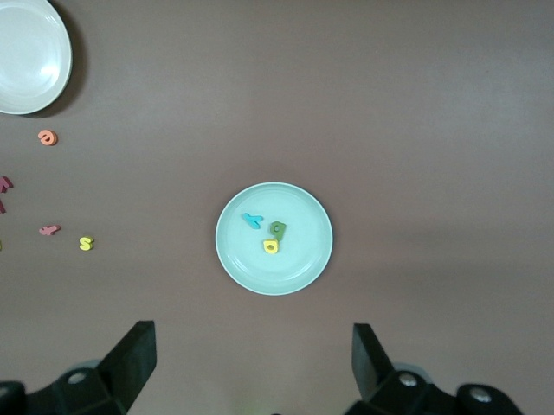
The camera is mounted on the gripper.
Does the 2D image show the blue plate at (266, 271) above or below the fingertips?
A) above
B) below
A) above
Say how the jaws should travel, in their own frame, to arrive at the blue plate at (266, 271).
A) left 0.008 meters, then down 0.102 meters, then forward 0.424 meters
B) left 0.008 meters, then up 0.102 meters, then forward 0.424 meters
A) left 0.008 meters, then down 0.102 meters, then forward 0.424 meters
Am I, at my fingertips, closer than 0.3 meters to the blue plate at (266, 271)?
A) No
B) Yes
A) No
